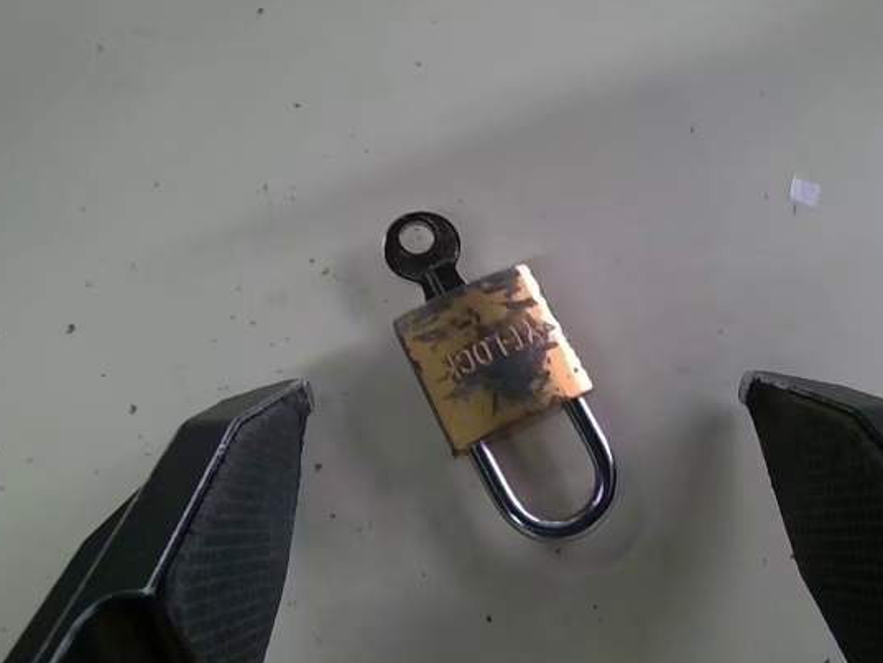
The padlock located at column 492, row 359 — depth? 0.10 m
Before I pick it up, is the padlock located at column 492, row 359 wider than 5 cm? No
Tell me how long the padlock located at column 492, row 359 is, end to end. 0.06 m
